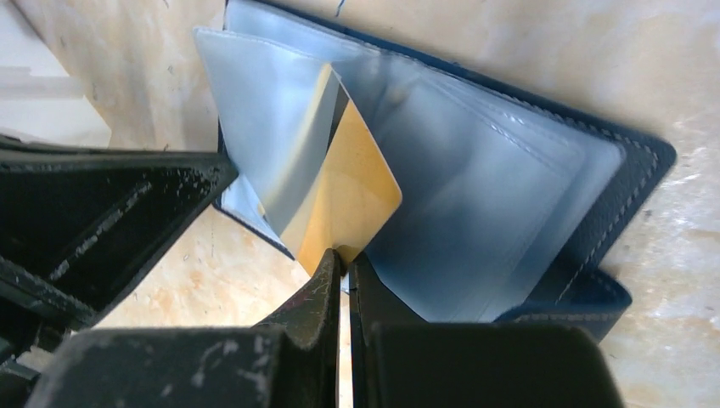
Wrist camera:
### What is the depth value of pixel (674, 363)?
11.0 cm

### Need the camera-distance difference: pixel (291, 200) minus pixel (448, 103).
4.0 cm

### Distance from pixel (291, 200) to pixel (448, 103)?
7.8 cm

